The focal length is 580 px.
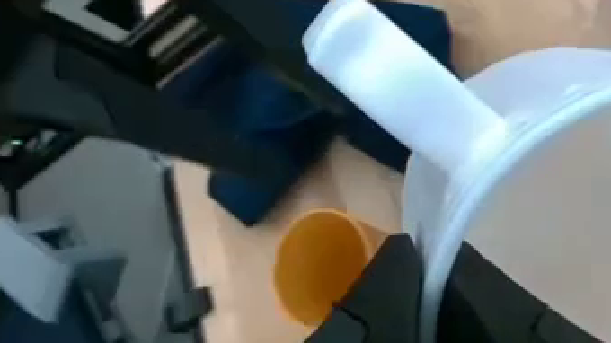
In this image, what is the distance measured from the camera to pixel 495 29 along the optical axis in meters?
0.45

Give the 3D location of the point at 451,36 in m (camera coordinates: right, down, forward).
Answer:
(0.123, -0.112, 0.474)

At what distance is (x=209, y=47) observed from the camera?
0.58 meters

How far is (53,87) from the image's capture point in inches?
4.69

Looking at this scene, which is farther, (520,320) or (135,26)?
(135,26)

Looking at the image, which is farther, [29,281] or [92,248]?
[92,248]

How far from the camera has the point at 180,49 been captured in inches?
25.51

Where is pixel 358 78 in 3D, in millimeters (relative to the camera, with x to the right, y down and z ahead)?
(9, -16, 97)

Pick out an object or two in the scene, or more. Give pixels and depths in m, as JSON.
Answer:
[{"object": "handle", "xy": [380, 58], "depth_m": 0.096}, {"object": "mug", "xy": [577, 228], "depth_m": 0.133}]

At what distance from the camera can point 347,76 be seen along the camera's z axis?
0.318ft

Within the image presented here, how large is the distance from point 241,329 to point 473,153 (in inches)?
18.73

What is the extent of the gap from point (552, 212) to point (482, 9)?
0.37 m

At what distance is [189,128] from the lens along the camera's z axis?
125 mm

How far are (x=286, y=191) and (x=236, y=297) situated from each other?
11.0cm

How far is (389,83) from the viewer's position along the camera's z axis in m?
0.10

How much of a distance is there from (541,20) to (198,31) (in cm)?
35.7

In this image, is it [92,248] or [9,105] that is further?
[92,248]

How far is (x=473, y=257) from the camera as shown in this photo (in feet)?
0.29
